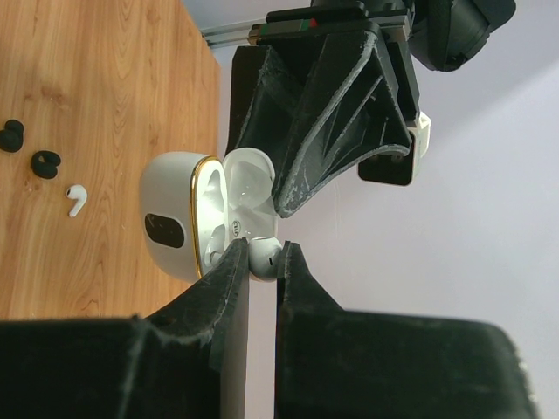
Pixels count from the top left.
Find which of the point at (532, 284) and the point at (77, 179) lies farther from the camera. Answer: point at (532, 284)
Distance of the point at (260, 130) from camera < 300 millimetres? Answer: Yes
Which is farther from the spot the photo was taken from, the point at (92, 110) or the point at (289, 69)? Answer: point at (92, 110)
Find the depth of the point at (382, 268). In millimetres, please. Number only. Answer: 661
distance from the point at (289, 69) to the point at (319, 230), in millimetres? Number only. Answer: 526
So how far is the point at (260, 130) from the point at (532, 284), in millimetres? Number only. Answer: 626
